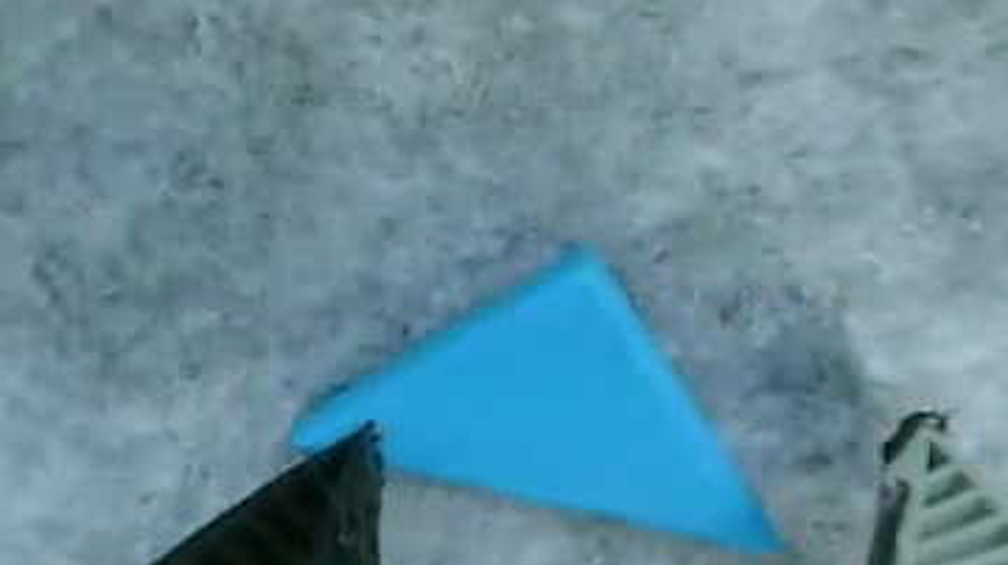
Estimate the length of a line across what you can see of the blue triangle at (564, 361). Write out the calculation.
Actual size ≈ 2.4 cm
Edge pixels: (534, 500), (588, 254)
Size in the image = √((588 − 534)² + (500 − 254)²) = 252 px
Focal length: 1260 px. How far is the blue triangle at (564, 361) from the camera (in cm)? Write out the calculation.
Distance = focal length × actual size ÷ size in the image = 1260 × 2.4 ÷ 252 = 12.0 cm
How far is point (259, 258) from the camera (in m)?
0.122
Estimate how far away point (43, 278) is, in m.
0.122
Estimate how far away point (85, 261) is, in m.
0.122
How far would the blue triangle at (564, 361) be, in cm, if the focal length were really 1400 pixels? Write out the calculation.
Distance = focal length × actual size ÷ size in the image = 1400 × 2.4 ÷ 252 = 13.3 cm
